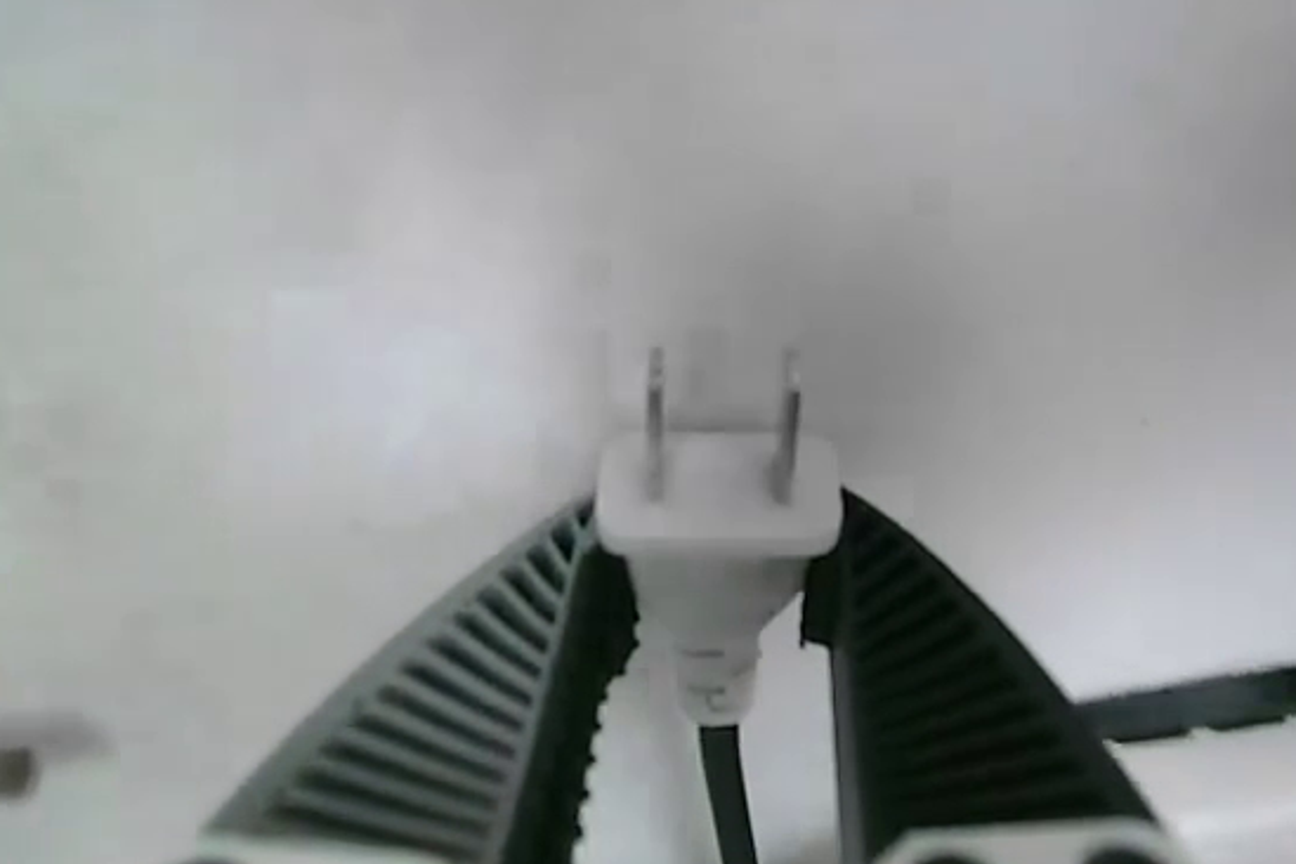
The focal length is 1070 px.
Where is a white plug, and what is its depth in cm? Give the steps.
Pixel: (716, 518)
Endpoints: (599, 535), (835, 543)
Size in pixels = √((835 − 599)² + (543 − 535)²) = 236 px
Actual size ≈ 2.4 cm
Depth = focal length × actual size ÷ size in pixels = 1070 × 2.4 ÷ 236 = 10.9 cm
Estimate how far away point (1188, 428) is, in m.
0.132
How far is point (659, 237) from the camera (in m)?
0.105
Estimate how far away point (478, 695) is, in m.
0.096
